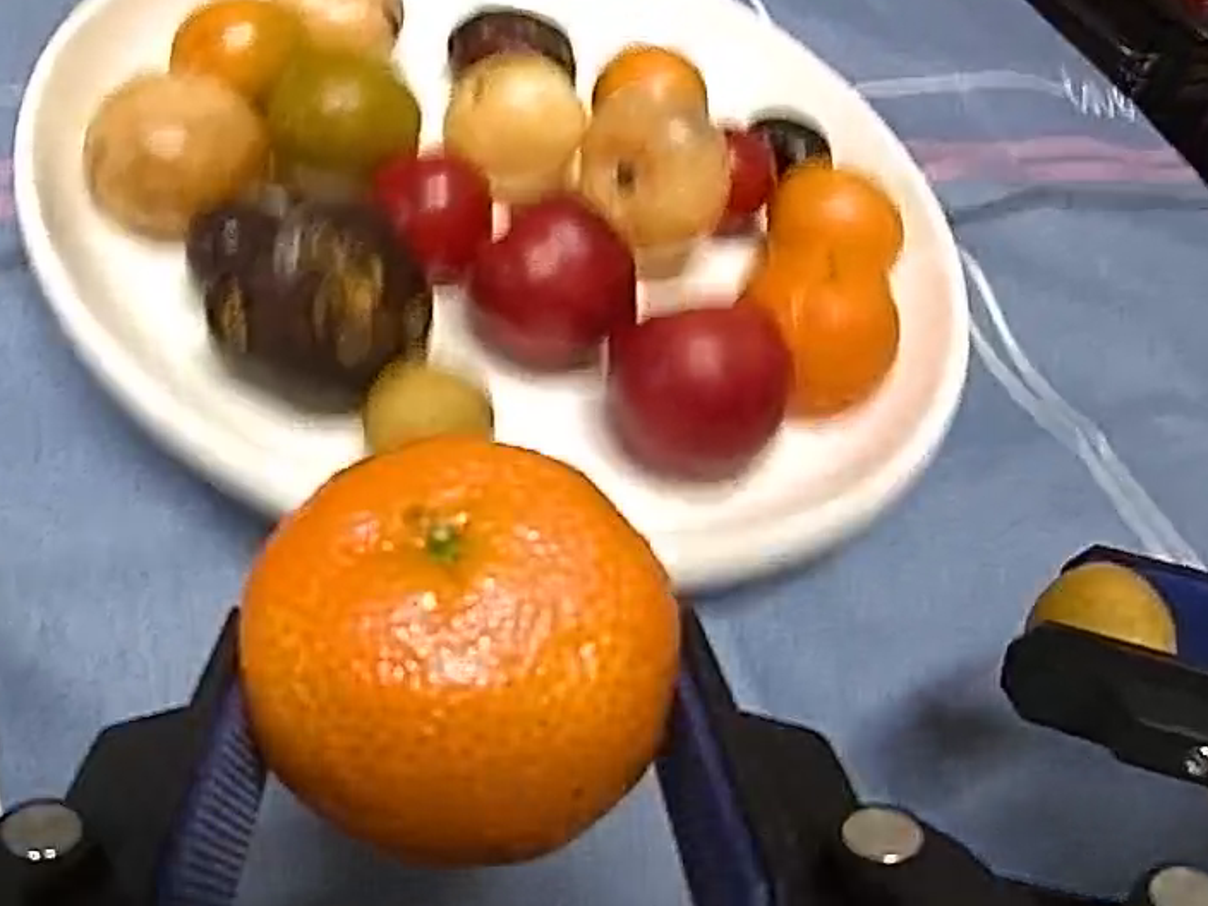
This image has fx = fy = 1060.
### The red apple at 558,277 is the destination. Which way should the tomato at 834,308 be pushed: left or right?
Left.

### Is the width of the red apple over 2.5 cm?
Yes.

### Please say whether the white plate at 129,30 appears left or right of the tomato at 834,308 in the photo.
Left.

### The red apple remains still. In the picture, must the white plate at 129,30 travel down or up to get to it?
Down.

